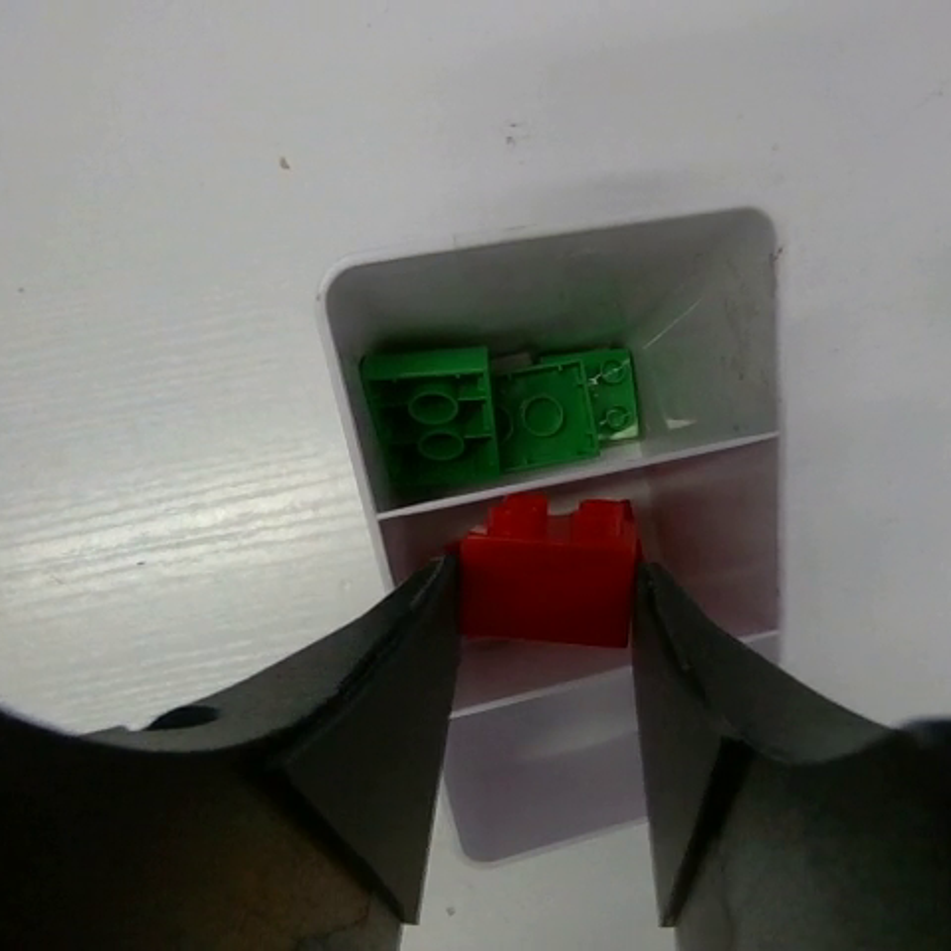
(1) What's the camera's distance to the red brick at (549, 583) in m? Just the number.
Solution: 0.143
